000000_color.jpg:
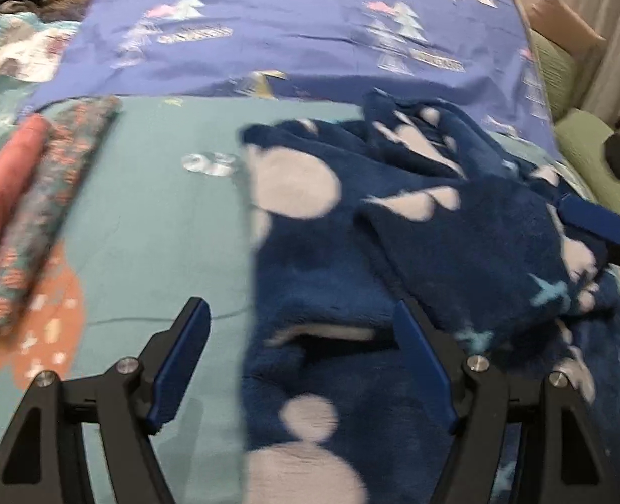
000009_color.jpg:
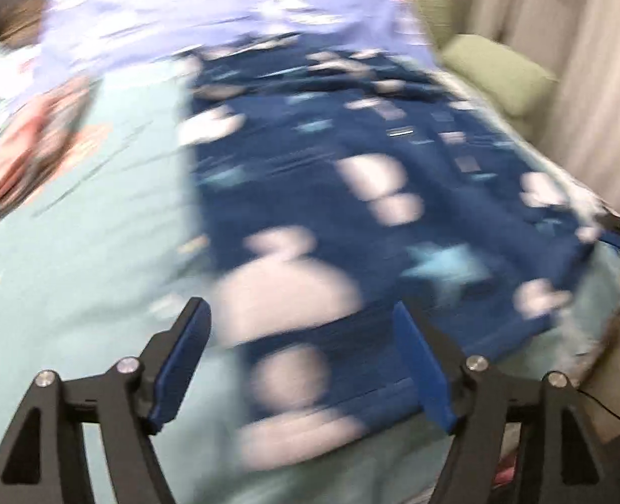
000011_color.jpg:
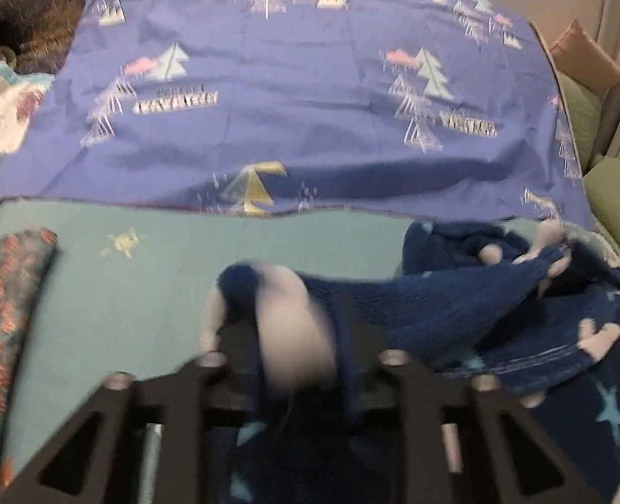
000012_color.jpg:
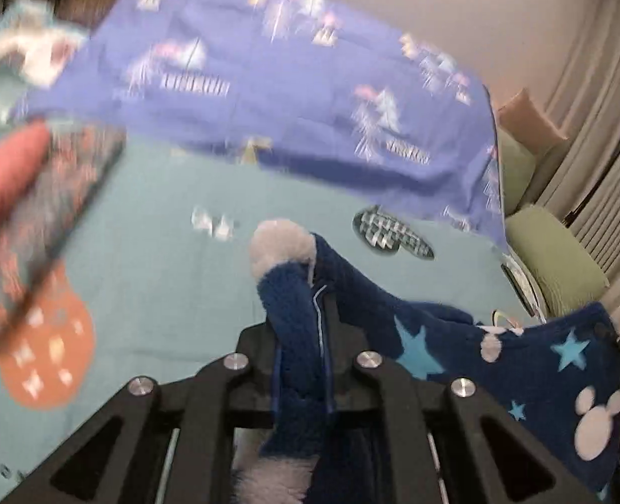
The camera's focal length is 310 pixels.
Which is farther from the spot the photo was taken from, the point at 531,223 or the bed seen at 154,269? The point at 531,223.
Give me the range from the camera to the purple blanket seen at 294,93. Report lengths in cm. 69.8 centimetres.
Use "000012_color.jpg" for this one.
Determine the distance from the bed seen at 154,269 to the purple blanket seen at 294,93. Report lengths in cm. 63.3 centimetres.
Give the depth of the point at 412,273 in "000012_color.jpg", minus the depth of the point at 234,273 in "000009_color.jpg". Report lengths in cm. 19.3 centimetres.
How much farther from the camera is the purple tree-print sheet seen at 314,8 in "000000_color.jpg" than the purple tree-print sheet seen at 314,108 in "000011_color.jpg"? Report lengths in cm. 9.8 centimetres.
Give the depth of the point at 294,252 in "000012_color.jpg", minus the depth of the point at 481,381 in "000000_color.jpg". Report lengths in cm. 4.5 centimetres.
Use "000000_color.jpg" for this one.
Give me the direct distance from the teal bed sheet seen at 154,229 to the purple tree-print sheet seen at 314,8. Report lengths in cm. 68.8 centimetres.
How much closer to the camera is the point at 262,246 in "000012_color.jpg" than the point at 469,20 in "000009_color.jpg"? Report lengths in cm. 101.2 centimetres.
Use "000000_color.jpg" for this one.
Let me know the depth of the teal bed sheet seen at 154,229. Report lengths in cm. 19.9 centimetres.
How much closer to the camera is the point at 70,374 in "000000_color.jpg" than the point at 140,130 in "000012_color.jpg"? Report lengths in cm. 33.6 centimetres.
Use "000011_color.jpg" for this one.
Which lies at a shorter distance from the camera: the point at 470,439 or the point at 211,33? The point at 470,439.
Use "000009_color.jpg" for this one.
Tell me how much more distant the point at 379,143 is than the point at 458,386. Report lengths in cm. 21.9 centimetres.
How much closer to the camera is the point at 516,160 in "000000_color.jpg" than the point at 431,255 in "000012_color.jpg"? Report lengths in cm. 10.3 centimetres.
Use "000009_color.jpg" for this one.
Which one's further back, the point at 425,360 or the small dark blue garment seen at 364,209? The small dark blue garment seen at 364,209.
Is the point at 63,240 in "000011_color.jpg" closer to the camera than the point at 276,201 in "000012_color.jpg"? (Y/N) Y.
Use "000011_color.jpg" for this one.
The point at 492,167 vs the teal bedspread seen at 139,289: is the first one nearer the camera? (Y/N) N.
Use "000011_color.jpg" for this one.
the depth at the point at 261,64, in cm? 51.7 centimetres.
